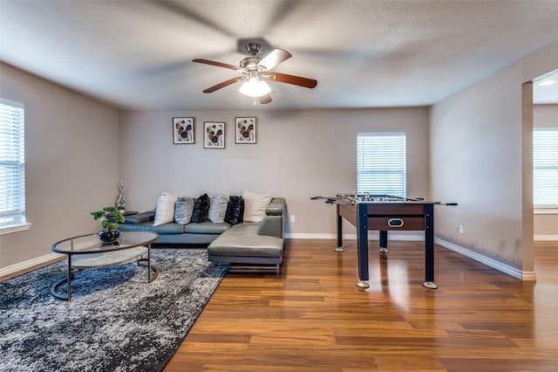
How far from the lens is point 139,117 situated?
446cm

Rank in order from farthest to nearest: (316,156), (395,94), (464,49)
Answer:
(316,156) → (395,94) → (464,49)

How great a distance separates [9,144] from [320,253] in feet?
14.0

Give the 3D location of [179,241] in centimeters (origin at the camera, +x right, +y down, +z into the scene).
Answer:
(-162, 90, 367)

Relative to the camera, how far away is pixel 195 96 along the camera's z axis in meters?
3.66

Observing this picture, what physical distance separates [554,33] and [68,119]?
595 cm

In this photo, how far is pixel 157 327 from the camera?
1.72 m

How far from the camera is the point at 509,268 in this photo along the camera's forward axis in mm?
2670

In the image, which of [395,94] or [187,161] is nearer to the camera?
[395,94]

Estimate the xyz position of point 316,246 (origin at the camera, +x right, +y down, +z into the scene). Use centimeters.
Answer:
(64, 102, 379)

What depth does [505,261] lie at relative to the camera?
9.00 feet

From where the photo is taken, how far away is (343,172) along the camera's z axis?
429 centimetres

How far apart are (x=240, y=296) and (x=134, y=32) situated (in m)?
2.64

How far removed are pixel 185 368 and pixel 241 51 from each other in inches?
106

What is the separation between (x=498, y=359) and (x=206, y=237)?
3385mm

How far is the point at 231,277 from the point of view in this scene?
8.62ft

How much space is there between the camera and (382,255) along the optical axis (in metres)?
3.39

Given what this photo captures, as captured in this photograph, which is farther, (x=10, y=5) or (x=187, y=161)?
(x=187, y=161)

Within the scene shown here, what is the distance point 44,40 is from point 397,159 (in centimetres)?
501

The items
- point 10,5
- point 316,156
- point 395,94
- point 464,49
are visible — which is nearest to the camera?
point 10,5

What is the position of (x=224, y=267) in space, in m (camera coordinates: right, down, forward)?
(-0.70, 1.05, 2.90)

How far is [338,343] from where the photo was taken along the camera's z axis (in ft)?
5.15
